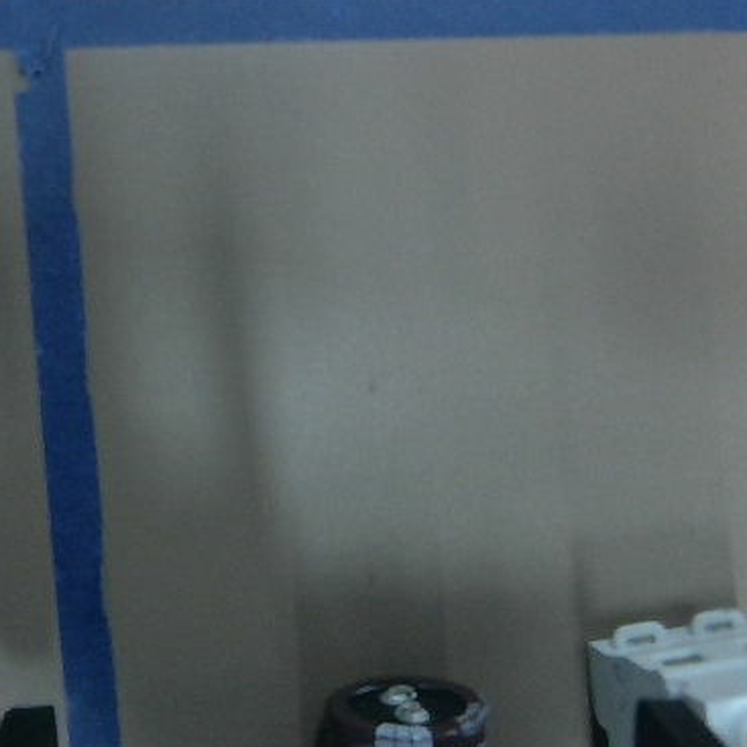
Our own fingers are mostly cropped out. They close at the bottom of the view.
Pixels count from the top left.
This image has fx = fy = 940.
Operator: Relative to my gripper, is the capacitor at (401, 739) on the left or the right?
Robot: Right.
